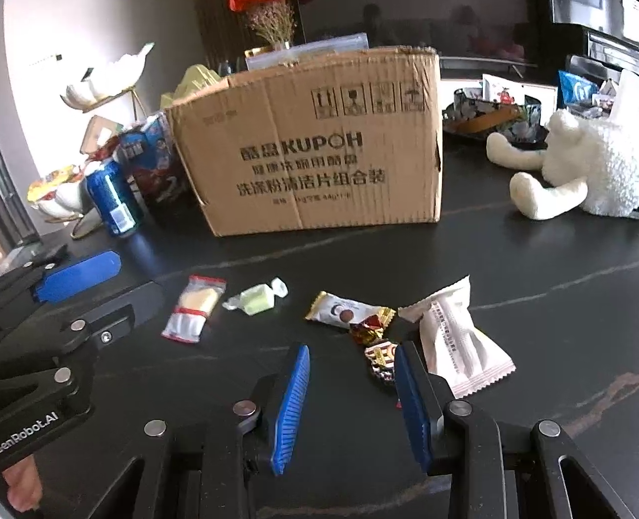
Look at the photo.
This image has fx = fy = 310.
What's the camera's distance to pixel (196, 450)? Approx. 6.7 cm.
Tell me the distance between pixel (153, 124) and pixel (416, 191). Approx. 37.3 cm.
Camera distance of pixel (355, 213)? Approx. 27.3 cm.
Work out how far pixel (426, 234) is from the camera's viewpoint. Approx. 25.8 cm.
Depth check: which is nearer the camera, pixel (430, 61) or pixel (369, 478)? Pixel (369, 478).
I'd like the distance from the camera to pixel (153, 124). Approx. 36.5 cm.
How far from the camera would you say pixel (416, 191) is? Approx. 24.6 cm.
